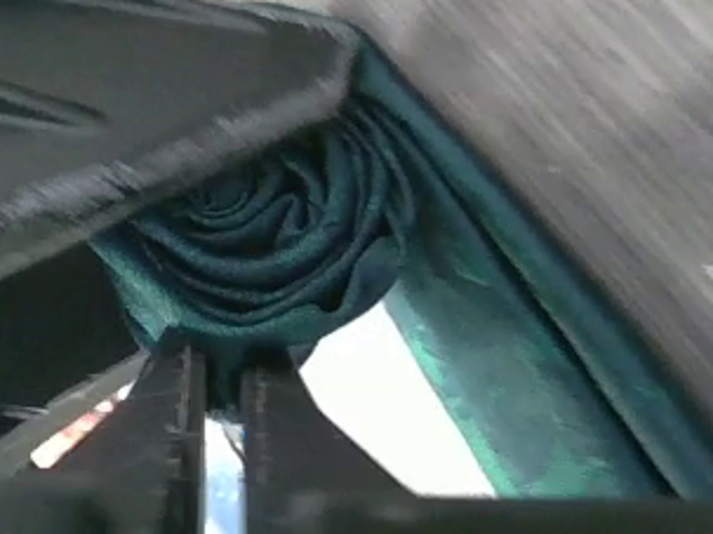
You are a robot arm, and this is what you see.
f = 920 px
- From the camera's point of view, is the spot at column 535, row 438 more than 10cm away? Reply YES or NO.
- YES
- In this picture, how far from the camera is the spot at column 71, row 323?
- approx. 15.9cm
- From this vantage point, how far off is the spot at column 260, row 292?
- approx. 13.0cm
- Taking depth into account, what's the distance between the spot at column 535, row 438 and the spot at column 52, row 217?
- approx. 7.8cm
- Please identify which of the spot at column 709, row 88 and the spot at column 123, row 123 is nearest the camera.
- the spot at column 709, row 88
